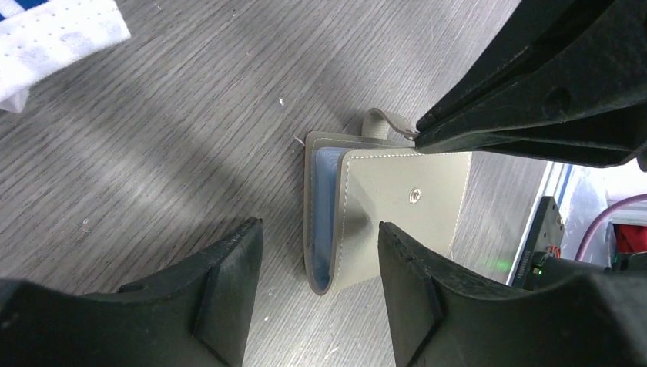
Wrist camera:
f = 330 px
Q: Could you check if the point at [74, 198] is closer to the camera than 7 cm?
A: nope
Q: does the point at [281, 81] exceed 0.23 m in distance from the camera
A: nope
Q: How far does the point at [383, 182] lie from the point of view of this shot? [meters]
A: 0.156 m or so.
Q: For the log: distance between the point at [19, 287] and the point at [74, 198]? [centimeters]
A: ~9.0 cm
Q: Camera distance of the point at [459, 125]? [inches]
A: 5.2 in or so.
